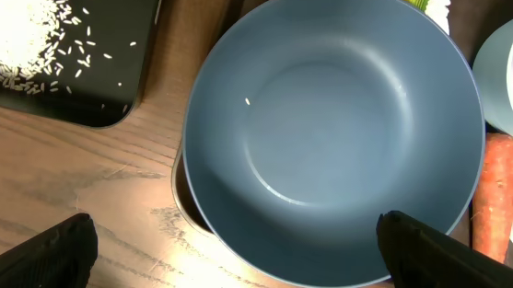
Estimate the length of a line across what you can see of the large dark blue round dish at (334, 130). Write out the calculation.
True size ≈ 20.2 cm
Edge pixels: (209, 225), (455, 45)
Size in the image = √((455 - 209)² + (225 - 45)²) = 305 px
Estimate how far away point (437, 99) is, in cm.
21.7
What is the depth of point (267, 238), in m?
0.220
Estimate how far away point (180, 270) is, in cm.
24.8
